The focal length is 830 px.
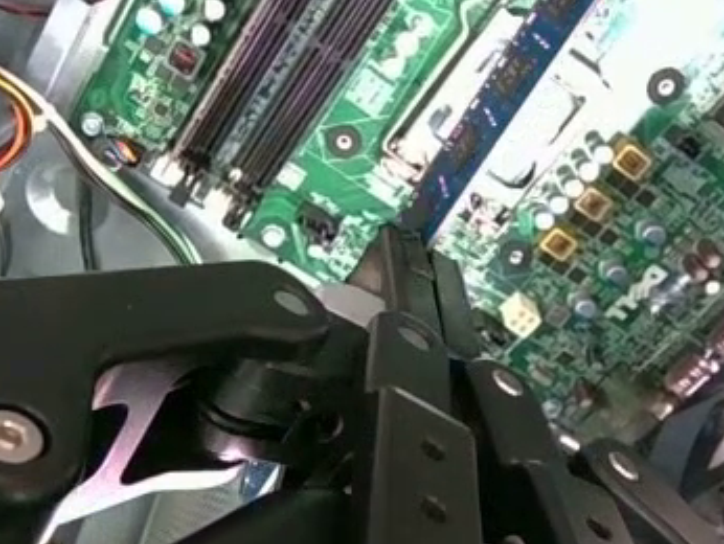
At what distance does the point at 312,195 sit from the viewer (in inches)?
11.61

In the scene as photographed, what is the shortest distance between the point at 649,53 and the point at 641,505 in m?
0.193

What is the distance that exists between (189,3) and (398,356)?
0.593 ft

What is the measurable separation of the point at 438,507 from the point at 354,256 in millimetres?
224

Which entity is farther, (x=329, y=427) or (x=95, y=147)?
(x=95, y=147)

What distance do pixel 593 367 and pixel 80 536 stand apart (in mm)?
202

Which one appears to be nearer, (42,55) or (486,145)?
(486,145)

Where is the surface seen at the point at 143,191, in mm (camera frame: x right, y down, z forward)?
(-78, -29, 297)

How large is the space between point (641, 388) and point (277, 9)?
199 millimetres

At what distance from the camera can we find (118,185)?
0.289 metres

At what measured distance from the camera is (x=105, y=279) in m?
0.101

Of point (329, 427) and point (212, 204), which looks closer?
point (329, 427)

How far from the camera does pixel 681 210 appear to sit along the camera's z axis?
0.967ft

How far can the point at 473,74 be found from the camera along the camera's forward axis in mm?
270

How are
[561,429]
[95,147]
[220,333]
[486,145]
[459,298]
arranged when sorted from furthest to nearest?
1. [561,429]
2. [95,147]
3. [486,145]
4. [459,298]
5. [220,333]

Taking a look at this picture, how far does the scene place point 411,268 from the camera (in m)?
0.158

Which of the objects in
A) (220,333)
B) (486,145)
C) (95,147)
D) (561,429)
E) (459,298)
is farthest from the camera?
(561,429)

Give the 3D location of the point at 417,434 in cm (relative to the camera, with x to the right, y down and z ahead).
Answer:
(0.6, 1.9, 9.5)

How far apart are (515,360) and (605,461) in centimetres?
20.5

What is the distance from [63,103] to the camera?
286 mm

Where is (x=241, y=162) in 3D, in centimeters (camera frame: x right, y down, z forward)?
(-4.1, -3.7, 28.4)

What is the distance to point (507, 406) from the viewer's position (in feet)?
0.403

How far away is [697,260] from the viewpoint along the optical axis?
0.986 feet
